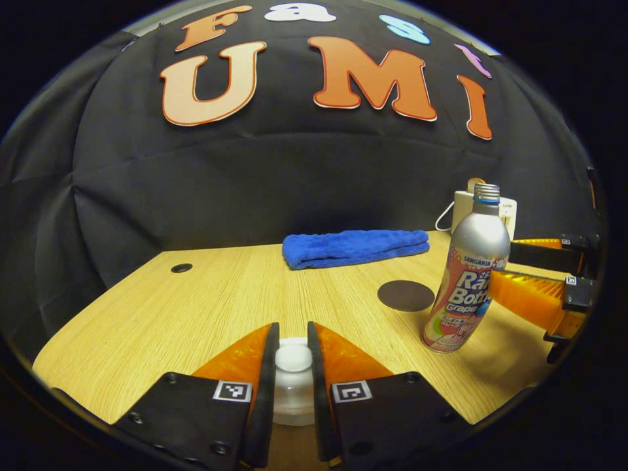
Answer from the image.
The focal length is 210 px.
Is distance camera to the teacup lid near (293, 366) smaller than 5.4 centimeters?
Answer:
no
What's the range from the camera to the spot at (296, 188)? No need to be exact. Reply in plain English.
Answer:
That's 52 centimeters.
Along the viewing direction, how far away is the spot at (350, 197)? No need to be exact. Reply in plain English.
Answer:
Around 54 centimeters.
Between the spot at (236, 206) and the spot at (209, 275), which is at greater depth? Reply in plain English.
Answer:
Looks like the spot at (236, 206).
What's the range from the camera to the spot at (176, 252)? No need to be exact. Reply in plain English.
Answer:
About 54 centimeters.
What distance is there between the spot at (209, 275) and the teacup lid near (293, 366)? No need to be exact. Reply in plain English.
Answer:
roughly 38 centimeters
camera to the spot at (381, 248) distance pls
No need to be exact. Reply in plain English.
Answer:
The depth is 46 centimeters.
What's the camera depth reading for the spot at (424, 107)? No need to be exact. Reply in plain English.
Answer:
The depth is 42 centimeters.
